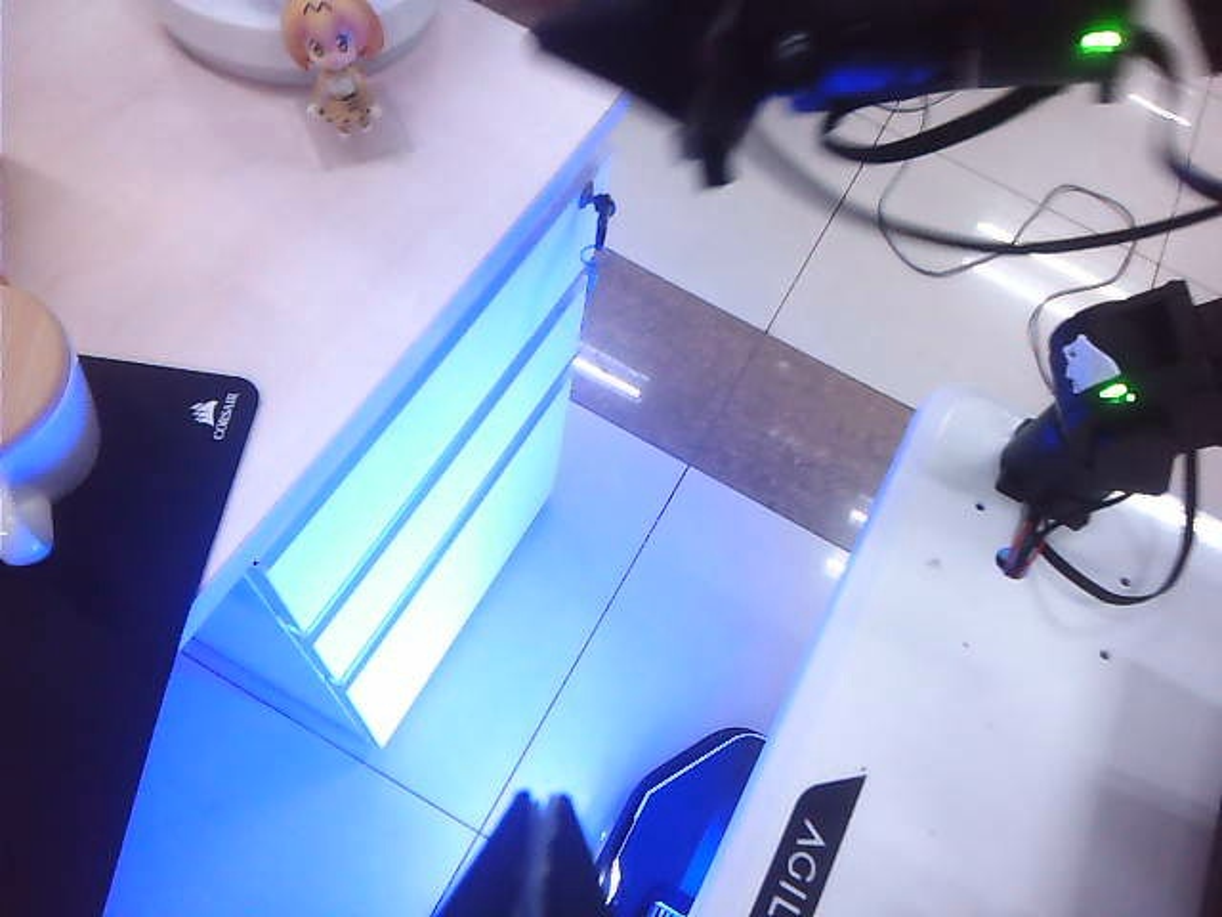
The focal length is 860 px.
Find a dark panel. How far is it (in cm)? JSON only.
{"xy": [812, 841], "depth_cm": 42.2}
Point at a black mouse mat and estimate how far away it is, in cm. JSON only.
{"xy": [115, 574], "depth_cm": 43.2}
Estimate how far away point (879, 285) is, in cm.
156.1
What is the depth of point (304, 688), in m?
0.926
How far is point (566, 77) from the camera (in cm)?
63.7
